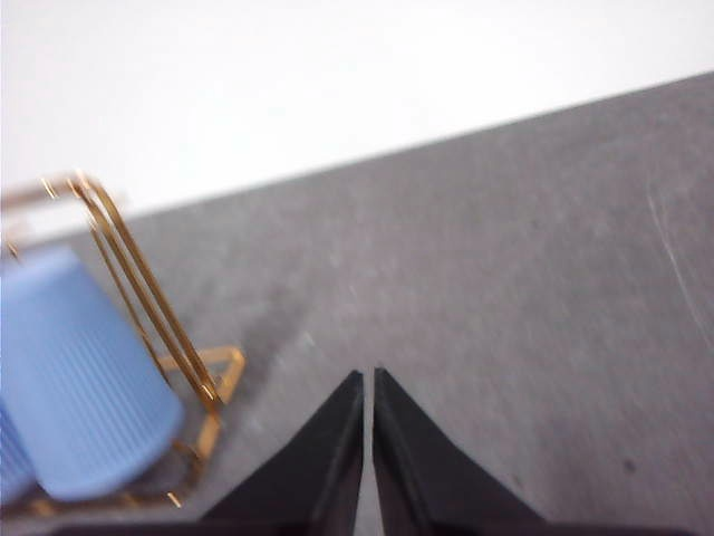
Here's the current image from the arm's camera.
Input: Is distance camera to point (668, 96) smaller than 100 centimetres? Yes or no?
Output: Yes
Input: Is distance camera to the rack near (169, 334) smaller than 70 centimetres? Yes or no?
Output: Yes
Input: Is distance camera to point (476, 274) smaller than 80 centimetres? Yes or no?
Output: Yes
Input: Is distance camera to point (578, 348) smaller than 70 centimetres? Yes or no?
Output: Yes
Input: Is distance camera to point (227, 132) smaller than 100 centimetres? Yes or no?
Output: Yes
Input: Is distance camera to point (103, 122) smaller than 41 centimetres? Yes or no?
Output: No
